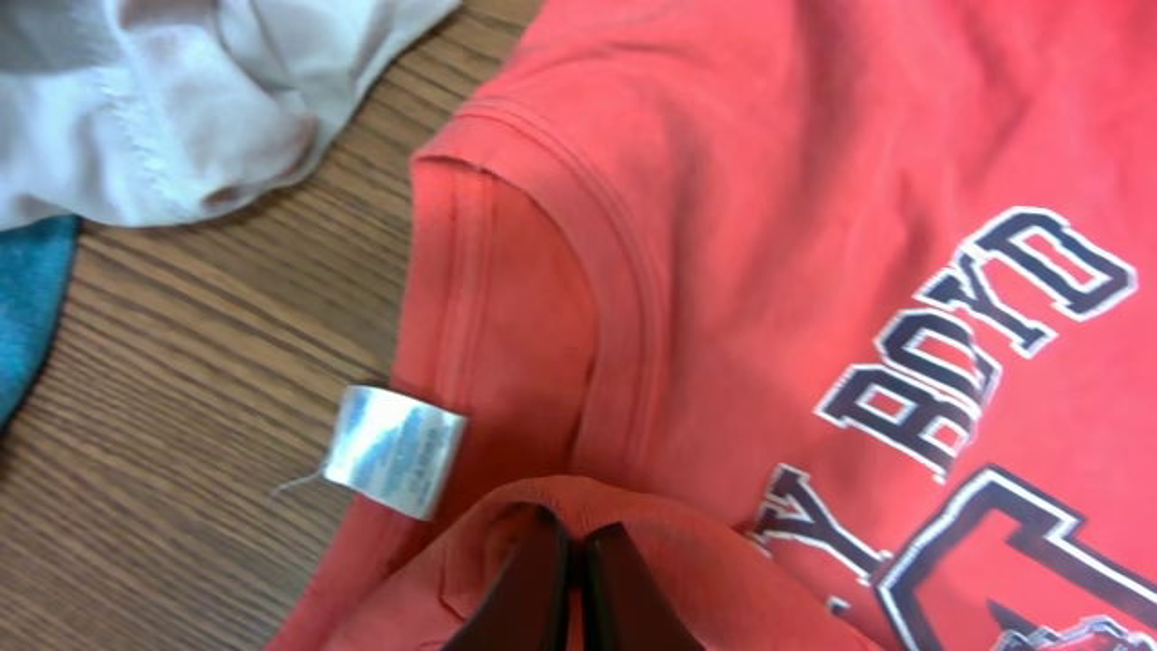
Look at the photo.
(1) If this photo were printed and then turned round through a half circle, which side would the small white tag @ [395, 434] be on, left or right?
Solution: right
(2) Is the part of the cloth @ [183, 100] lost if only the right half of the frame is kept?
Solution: yes
